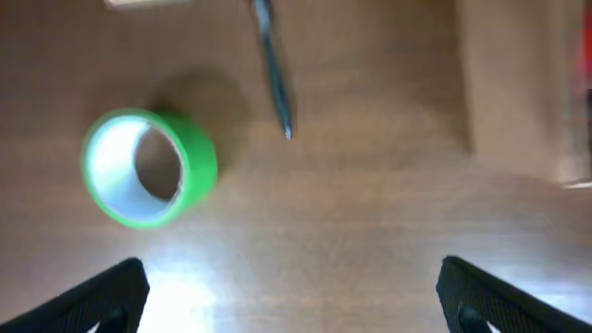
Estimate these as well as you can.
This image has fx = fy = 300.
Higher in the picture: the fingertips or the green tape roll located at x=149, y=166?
The green tape roll located at x=149, y=166.
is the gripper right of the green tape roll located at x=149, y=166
Yes.
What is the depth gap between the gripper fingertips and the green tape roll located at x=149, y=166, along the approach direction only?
176 mm.
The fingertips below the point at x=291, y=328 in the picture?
No.
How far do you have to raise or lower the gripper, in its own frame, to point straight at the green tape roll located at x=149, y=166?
Down by 49 mm.
